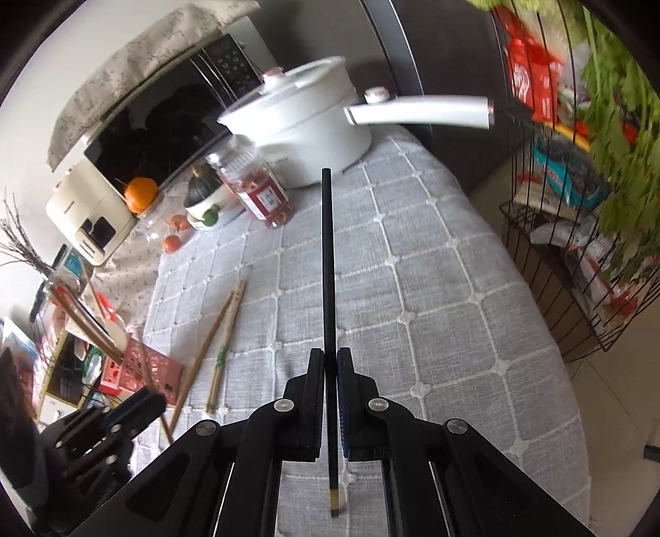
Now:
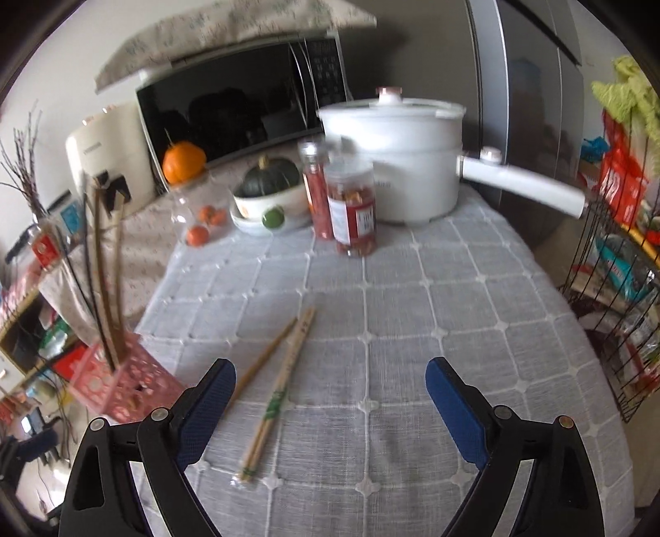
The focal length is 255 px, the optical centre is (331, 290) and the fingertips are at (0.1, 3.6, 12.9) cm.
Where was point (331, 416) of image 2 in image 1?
[254, 358]
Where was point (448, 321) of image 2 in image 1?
[341, 266]
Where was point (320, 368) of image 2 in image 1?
[248, 324]
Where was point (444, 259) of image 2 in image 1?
[348, 208]
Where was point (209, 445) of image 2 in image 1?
[191, 395]
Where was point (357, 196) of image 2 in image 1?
[252, 184]
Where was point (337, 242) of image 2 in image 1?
[260, 219]
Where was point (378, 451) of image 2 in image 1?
[281, 380]
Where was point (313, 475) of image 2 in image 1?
[244, 402]
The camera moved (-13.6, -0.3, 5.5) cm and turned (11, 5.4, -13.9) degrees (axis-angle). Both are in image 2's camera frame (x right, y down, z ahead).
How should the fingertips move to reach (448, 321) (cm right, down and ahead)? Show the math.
Match in image 1: (341, 266)
Lens distortion: too large to triangulate
Depth ≈ 23.8 cm
Right of the camera ≈ 11.8 cm
Down from the camera ≈ 3.2 cm
From the fingertips = (right, down, depth) - fingertips = (11.8, 3.2, 23.8) - (0.1, 3.6, 12.9) = (11.7, -0.4, 10.9) cm
Would the fingertips close on that exact spot? no
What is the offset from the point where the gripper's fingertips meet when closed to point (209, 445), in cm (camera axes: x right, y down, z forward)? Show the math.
Match in image 1: (191, 395)
Lens distortion: too large to triangulate
Depth ≈ 17.8 cm
Right of the camera ≈ -11.0 cm
Down from the camera ≈ 13.9 cm
From the fingertips = (right, down, depth) - fingertips = (-11.0, 13.9, 17.8) - (0.1, 3.6, 12.9) = (-11.1, 10.3, 4.9) cm
Would the fingertips close on that exact spot? no
